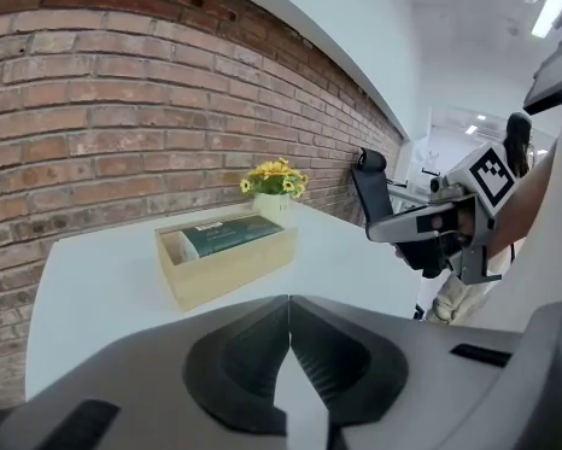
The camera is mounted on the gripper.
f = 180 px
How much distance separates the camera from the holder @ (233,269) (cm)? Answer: 27.1 centimetres
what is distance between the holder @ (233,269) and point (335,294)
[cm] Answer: 18.1 centimetres
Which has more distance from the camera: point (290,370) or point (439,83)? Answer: Point (439,83)
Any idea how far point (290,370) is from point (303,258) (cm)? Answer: 23.9 centimetres
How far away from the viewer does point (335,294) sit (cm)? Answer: 30.7 centimetres
